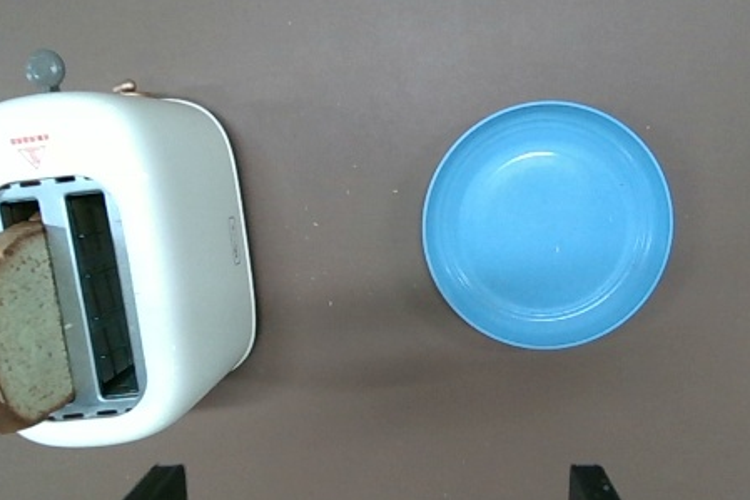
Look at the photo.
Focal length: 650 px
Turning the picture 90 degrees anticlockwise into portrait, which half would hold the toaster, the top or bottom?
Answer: Bottom
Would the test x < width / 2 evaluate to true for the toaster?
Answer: Yes
